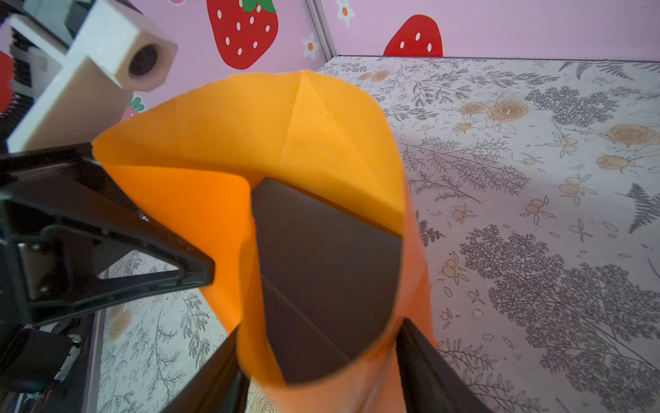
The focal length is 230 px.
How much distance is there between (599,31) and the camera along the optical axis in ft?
0.977

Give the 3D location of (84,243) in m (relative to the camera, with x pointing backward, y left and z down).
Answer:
(-0.113, 0.119, 0.020)

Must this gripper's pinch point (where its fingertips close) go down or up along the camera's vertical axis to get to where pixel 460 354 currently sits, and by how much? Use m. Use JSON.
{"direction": "down", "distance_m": 0.059}

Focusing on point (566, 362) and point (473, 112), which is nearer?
point (566, 362)

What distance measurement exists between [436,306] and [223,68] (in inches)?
25.23

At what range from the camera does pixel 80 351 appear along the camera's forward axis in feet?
1.093

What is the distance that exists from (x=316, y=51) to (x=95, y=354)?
30.62 inches

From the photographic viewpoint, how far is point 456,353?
177 mm

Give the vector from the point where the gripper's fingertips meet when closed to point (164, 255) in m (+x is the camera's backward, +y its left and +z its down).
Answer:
(-0.019, 0.078, -0.026)

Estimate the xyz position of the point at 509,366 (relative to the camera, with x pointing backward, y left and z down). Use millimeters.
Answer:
(-162, -128, 109)

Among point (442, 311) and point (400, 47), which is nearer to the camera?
point (442, 311)

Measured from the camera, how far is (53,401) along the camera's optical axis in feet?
0.954

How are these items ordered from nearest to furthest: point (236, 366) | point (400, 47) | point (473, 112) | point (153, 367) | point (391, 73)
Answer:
1. point (236, 366)
2. point (153, 367)
3. point (473, 112)
4. point (391, 73)
5. point (400, 47)

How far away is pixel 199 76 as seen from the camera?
1.797 feet

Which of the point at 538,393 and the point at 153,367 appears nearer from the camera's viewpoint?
the point at 538,393

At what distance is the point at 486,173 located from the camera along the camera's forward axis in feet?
0.845

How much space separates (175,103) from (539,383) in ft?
0.954

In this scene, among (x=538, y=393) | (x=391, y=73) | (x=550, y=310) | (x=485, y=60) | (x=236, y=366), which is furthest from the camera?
(x=391, y=73)

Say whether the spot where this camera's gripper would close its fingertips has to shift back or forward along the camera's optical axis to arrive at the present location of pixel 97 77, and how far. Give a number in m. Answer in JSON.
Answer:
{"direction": "forward", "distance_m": 0.022}

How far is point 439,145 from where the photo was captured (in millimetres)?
310

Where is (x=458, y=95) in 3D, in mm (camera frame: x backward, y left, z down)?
(-352, -201, -150)

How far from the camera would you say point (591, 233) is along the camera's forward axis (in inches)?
7.42

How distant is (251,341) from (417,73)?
48.6cm

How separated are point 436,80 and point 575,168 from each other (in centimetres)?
24.5

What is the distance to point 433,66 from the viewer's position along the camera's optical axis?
0.427 m

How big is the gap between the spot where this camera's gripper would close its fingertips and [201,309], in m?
0.274

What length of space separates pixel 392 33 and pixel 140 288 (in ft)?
2.019
